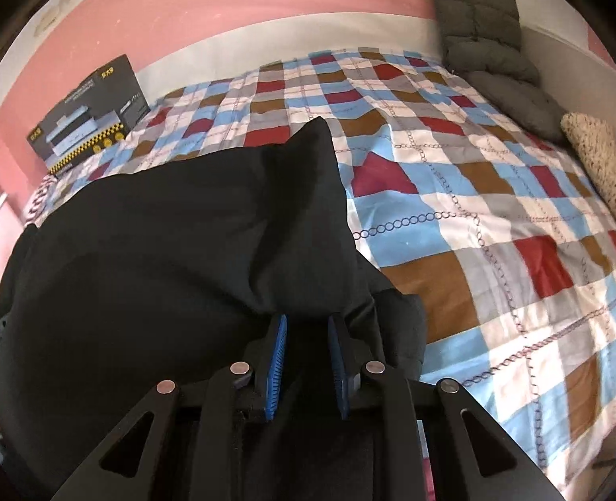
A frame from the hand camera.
1. Estimate, in the real 3D scene, the distance from the spot at pixel [475, 271] to the spot at pixel [348, 129]. Answer in cm. Just the number.
27.1
2. How far from the camera would you say the spot at pixel [249, 418] is (cm)? Just the number.
5.9
3. Of the spot at pixel [348, 129] and the spot at pixel [475, 271], which has the smaller depth?
spot at pixel [475, 271]
4. Along the viewing direction, how far away is the spot at pixel [239, 227] (cm)? Just the number.
14.7
5. What's the distance between the spot at pixel [239, 227] and the spot at pixel [390, 265] (cm)? Just the number.
11.9
6. How much distance separates the camera from the spot at pixel [215, 428] (cm)? Just the number.
4.6
7. What is the distance between the camera and the spot at pixel [226, 304] (cm)? Just the number.
12.8
8. How far off is the spot at pixel [390, 265] from whoever took this picture (cm)? Just the number.
18.9
